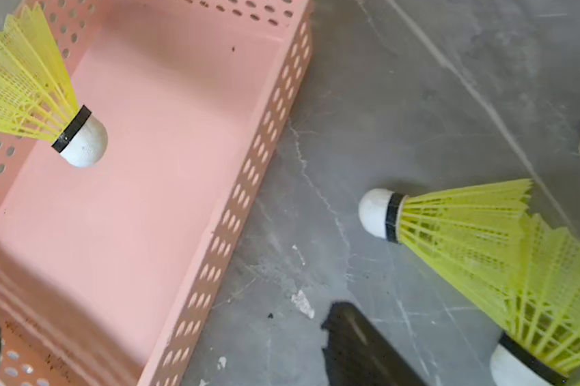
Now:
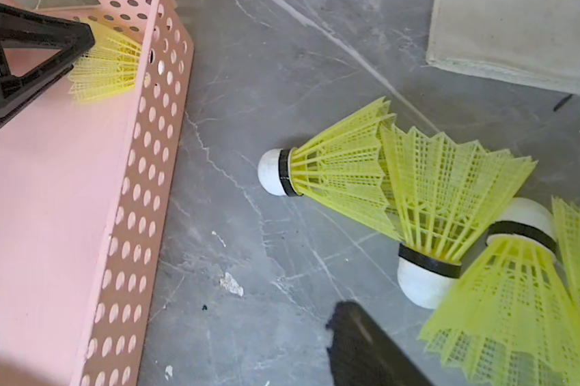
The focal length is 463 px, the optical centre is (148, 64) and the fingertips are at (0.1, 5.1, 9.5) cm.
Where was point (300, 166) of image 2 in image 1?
[412, 218]
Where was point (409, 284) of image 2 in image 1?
[504, 375]
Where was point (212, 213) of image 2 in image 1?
[297, 228]
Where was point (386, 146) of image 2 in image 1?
[522, 234]
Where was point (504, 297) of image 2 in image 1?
out of view
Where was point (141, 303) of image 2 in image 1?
[211, 292]
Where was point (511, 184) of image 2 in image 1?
out of view
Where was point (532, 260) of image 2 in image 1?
out of view
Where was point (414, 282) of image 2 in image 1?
[511, 376]
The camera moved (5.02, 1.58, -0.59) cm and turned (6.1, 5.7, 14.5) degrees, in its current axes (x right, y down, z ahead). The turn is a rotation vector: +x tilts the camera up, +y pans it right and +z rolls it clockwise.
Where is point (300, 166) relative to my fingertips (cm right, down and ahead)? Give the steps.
In image 1: (412, 218)
Lens distortion: small
Without the rotation = (412, 218) rotated by (-6.1, -5.7, -14.5) degrees = (397, 199)
Parallax in x = 397 - 300 = 97 px
Pixels from centre = 397 - 148 = 249 px
Depth = (focal length × move right - pixels from centre × move ahead) / parallax = (463 × 5.02 - 249 × (-0.59)) / 97 = (2324.26 - (-146.91)) / 97 = 2471.17 / 97 = 25.5 cm
Right of the camera ≈ 8.3 cm
Down from the camera ≈ 5.2 cm
From the fingertips = (right, down, depth) - fingertips = (8.3, 5.2, 25.5) - (0.1, 5.1, 9.5) = (8.2, 0.1, 16.0) cm
If I closed now, would that point be between the fingertips? no
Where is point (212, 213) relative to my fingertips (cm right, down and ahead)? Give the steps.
In image 1: (297, 228)
Lens distortion: small
Without the rotation = (297, 228) rotated by (-6.1, -5.7, -14.5) degrees = (295, 241)
Parallax in x = 295 - 212 = 83 px
Pixels from centre = 295 - 148 = 147 px
Depth = (focal length × move right - pixels from centre × move ahead) / parallax = (463 × 5.02 - 147 × (-0.59)) / 83 = (2324.26 - (-86.73)) / 83 = 2410.99 / 83 = 29.0 cm
Right of the camera ≈ 4.0 cm
Down from the camera ≈ 8.7 cm
From the fingertips = (right, down, depth) - fingertips = (4.0, 8.7, 29.0) - (0.1, 5.1, 9.5) = (3.9, 3.6, 19.5) cm
If I closed now, would that point be between the fingertips? no
